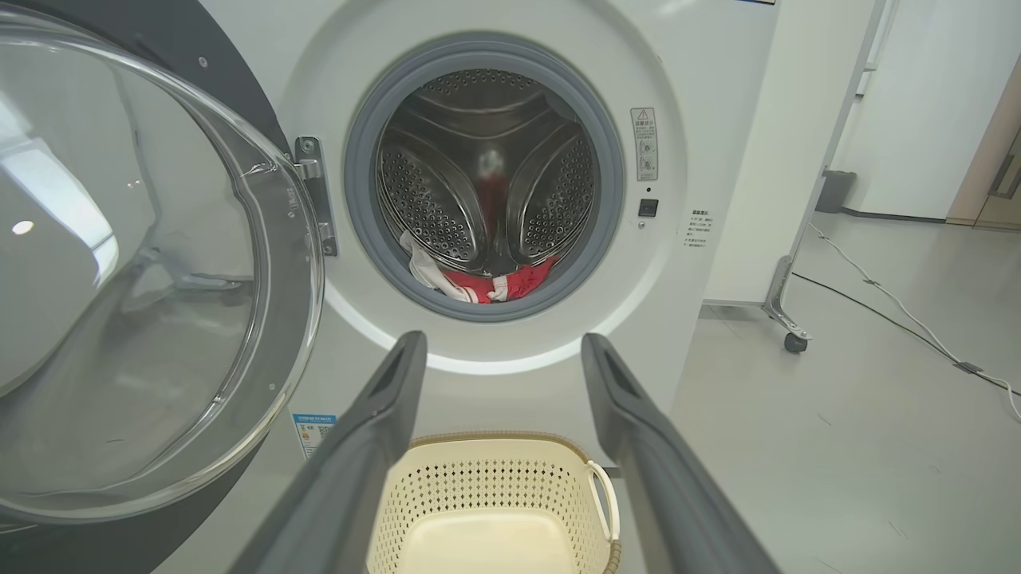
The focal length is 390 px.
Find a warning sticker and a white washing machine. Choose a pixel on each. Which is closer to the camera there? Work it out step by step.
Warning sticker: at (643, 114), depth ~ 42.0 cm
White washing machine: at (515, 132), depth ~ 72.9 cm
Comparison: 42.0 < 72.9
Answer: warning sticker
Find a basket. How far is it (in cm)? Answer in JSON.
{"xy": [490, 509], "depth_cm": 60.0}
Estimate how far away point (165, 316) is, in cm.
27.0
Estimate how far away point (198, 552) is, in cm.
52.7
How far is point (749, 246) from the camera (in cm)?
111.4
